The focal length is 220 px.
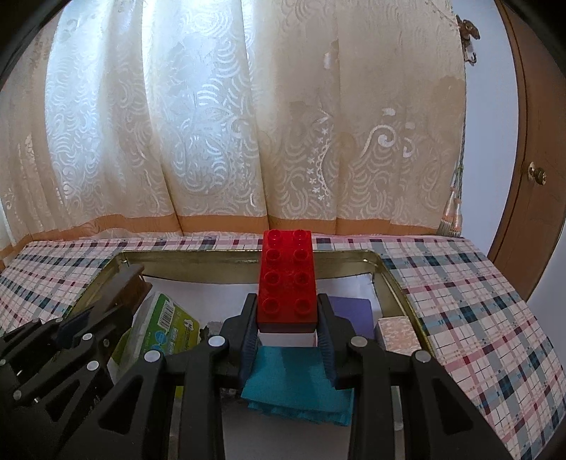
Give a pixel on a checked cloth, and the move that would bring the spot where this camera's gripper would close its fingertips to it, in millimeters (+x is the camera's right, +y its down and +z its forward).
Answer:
(460, 301), offset (215, 35, 69)

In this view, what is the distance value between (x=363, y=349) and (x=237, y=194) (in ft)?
0.865

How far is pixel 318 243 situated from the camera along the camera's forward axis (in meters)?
0.307

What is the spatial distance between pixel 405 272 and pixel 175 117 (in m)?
0.367

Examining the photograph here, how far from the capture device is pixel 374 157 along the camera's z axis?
0.256 m

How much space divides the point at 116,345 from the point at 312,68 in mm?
324

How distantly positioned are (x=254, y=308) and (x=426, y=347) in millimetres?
112

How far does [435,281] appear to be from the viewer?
233 mm

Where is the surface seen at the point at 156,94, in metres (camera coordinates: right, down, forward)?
(-0.178, -0.205, 0.206)

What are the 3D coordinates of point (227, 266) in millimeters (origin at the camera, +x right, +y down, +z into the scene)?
(-59, 23, 214)

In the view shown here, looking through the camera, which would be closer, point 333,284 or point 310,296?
point 310,296

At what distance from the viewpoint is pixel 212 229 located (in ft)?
1.070

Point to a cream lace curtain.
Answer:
(247,124)

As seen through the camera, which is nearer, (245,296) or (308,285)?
(308,285)

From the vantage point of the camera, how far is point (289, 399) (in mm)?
90

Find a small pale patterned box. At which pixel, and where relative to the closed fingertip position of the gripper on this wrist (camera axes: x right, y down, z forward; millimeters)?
(396, 334), offset (73, 25, -6)

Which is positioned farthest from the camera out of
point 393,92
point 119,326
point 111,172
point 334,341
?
point 111,172

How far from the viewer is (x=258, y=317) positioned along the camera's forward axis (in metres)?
0.102

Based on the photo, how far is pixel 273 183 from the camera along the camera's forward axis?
0.954 feet

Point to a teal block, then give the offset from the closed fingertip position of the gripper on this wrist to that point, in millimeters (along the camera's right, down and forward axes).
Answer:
[293, 381], offset (3, 37, -31)

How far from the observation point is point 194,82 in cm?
19.5

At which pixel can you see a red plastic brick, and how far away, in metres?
(287, 279), 0.116 metres
